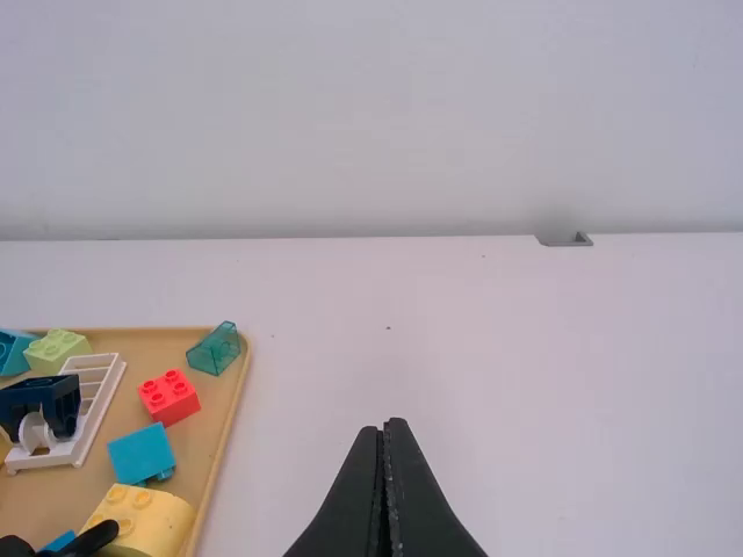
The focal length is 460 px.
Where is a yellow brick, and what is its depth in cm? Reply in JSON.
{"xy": [156, 519], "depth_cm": 24.7}
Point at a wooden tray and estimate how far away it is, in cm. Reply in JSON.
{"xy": [48, 501], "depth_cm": 27.3}
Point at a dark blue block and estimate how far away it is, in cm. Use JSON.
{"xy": [55, 395], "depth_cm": 28.2}
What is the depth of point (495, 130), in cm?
52.9
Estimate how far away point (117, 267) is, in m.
0.503
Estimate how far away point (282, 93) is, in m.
0.498
